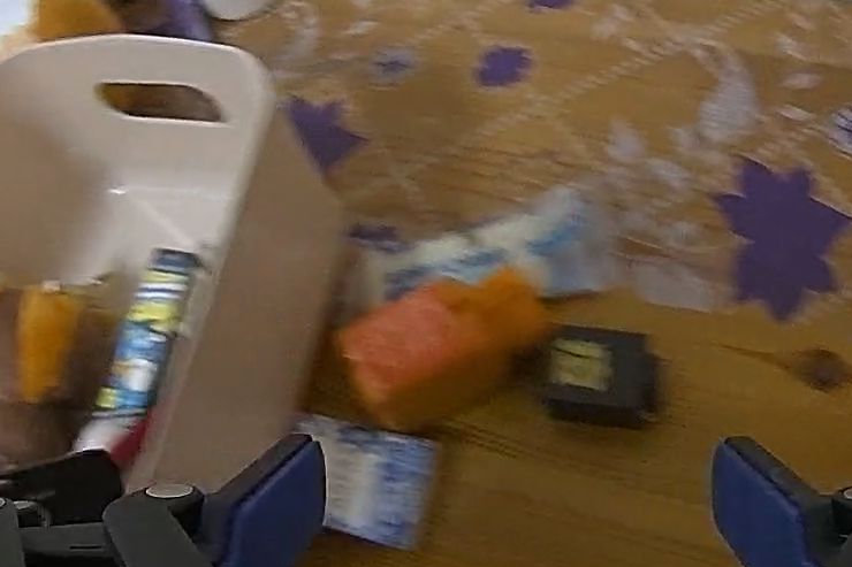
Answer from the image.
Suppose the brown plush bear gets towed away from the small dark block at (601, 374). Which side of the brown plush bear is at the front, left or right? Left.
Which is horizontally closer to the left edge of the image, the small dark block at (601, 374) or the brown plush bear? The brown plush bear.
